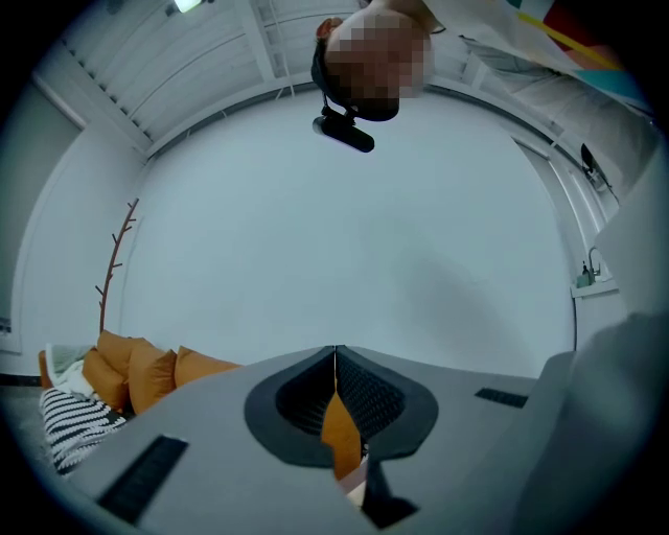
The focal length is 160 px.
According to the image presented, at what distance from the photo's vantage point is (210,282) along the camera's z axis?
1.955ft

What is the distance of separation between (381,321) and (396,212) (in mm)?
430

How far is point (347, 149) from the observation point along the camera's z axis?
0.719 meters

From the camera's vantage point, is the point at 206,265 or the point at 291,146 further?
the point at 291,146

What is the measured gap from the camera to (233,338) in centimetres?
52.7

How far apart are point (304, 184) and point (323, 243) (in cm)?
32.5

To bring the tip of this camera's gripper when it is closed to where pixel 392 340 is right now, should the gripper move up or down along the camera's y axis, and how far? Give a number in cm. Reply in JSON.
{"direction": "down", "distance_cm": 18.9}

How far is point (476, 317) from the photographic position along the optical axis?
1.532ft

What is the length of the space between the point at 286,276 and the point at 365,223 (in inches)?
14.37

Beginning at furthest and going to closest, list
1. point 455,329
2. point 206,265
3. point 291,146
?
point 291,146 > point 206,265 > point 455,329

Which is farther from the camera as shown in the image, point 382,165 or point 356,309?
point 382,165

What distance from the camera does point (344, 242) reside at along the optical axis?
586mm

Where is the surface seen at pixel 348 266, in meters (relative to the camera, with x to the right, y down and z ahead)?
(0.049, -0.004, 0.561)

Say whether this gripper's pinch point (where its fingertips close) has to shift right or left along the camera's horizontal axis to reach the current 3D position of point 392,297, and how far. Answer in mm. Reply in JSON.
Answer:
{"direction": "right", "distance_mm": 191}

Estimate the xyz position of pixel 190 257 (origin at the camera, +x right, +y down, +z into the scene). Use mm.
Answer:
(-735, -54, 640)

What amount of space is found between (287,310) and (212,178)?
38.25 inches

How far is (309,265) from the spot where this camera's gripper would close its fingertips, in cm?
47.9

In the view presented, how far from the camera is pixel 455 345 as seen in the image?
17.88 inches

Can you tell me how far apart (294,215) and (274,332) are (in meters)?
0.470

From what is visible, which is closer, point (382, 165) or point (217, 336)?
point (217, 336)

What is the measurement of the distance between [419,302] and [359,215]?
40.0cm

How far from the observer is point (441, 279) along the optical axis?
51.8cm

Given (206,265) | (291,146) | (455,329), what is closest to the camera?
(455,329)

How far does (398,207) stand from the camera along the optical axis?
0.608m

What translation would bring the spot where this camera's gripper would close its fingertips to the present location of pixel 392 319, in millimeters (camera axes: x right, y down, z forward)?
(187, 120, 392)

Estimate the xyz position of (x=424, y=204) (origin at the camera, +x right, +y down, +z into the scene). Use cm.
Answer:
(39.1, -27.7, 60.3)

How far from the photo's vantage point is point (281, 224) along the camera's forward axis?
0.631 m
